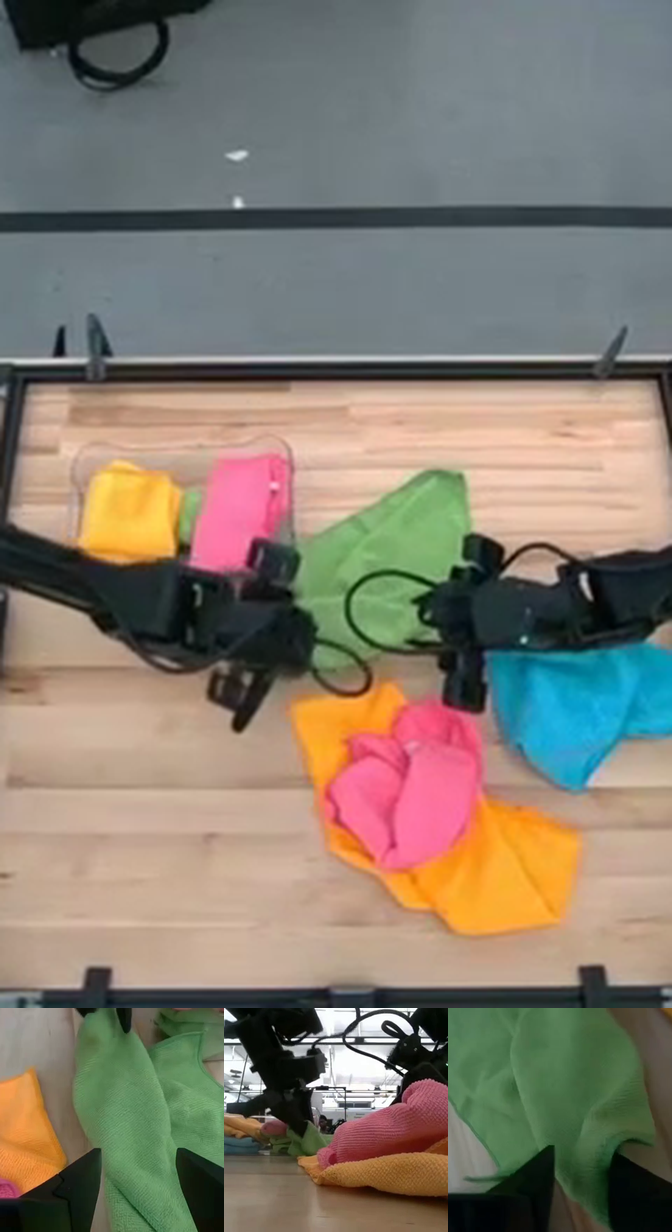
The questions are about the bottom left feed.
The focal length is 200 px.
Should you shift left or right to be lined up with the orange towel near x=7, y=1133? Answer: The answer is left.
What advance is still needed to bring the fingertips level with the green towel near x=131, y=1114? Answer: The green towel near x=131, y=1114 is 3 inches ahead.
